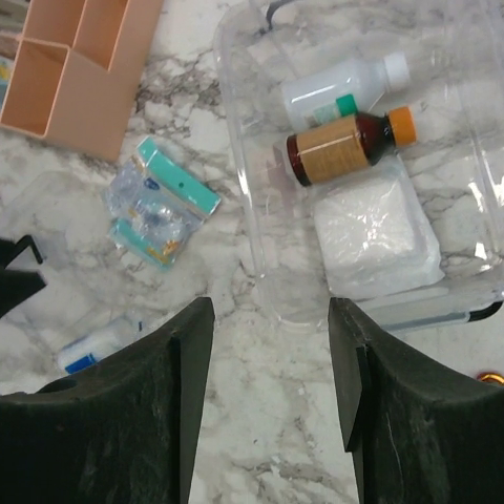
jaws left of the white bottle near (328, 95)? Yes.
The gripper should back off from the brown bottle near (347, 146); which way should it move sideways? Left.
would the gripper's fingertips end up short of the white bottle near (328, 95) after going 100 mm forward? Yes.
